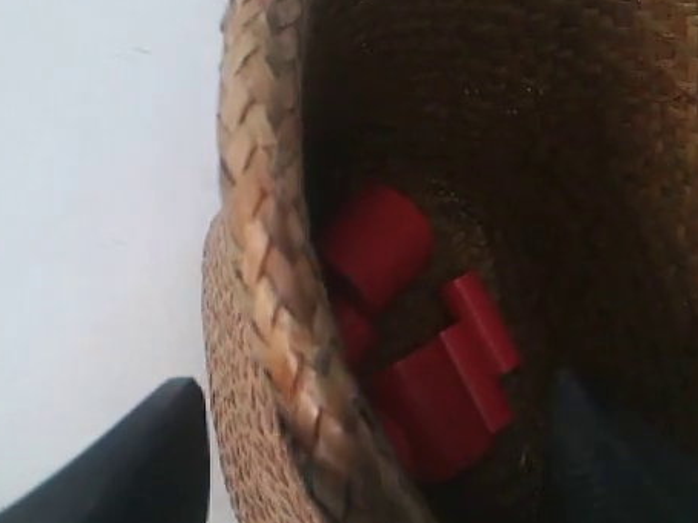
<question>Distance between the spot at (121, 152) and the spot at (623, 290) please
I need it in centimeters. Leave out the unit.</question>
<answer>25.0</answer>
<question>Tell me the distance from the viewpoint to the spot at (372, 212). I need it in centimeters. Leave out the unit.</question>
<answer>35.2</answer>
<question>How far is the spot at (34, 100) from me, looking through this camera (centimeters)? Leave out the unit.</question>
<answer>36.0</answer>
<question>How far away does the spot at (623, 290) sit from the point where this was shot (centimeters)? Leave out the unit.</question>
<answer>35.6</answer>
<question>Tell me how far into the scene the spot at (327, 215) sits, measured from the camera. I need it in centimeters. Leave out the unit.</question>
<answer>35.8</answer>
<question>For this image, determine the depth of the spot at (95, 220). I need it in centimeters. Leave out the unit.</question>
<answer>35.3</answer>
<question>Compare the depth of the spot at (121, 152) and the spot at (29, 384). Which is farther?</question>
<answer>spot at (121, 152)</answer>
